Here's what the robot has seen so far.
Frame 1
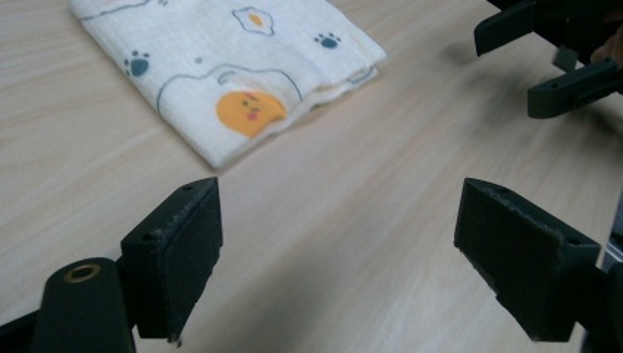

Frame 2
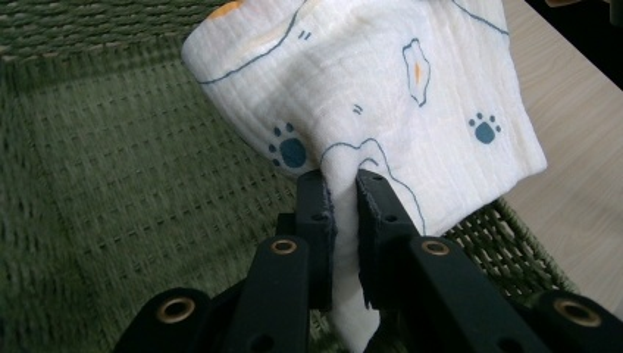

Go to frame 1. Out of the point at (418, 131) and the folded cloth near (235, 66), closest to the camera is the folded cloth near (235, 66).
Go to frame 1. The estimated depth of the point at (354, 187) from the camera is 17.7 cm.
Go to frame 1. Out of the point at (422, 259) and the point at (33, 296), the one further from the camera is the point at (422, 259).
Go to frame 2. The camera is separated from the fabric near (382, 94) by 10.8 cm.
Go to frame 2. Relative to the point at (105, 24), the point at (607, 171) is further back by 13.0 cm.
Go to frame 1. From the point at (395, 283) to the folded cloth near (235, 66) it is 14.5 cm.
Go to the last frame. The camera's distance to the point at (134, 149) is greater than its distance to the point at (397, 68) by 16.1 cm.
